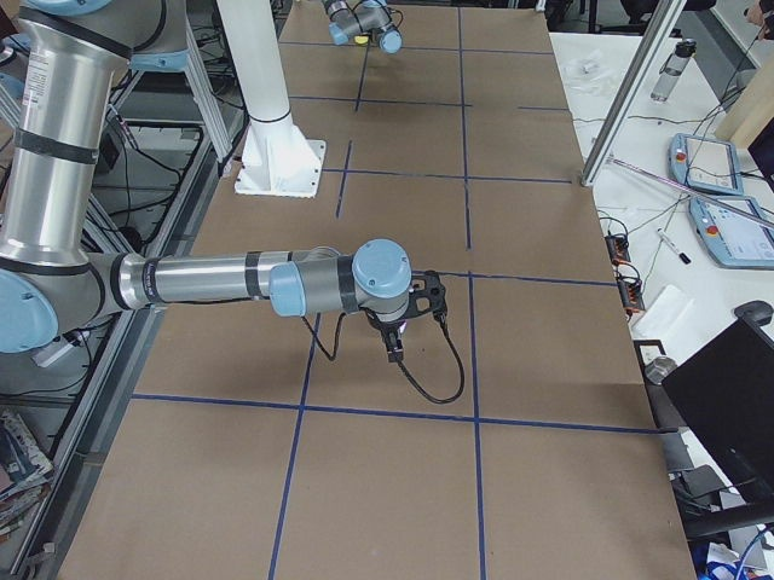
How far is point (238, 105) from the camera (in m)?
1.301
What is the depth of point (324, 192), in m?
1.423
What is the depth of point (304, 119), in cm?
164.7
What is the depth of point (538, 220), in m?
1.359
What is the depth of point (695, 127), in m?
1.775
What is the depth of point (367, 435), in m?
0.984
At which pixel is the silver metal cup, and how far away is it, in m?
(659, 367), 1.100 m
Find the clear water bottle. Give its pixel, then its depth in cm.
(675, 64), 181.1 cm
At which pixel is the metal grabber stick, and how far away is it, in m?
(645, 173), 1.630 m
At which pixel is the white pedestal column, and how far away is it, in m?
(276, 158), 1.371 m
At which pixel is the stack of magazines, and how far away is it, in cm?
(24, 469), 151.9 cm
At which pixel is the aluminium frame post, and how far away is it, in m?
(664, 21), 1.016 m
